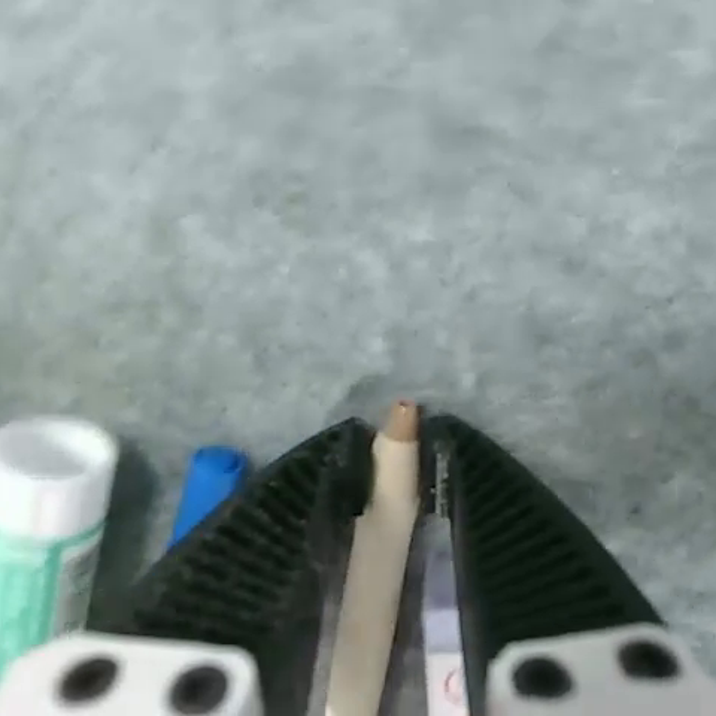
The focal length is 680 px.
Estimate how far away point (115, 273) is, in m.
0.113
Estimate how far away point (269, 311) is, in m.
0.114
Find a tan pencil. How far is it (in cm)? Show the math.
Pixel: (387, 524)
Opposite edges: (349, 555), (406, 566)
Size in pixels = √((406 − 349)² + (566 − 555)²) = 58 px
True size ≈ 1.0 cm
Depth = focal length × true size / size in pixels = 680 × 1.0 / 58 = 11.7 cm
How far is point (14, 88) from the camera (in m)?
0.103
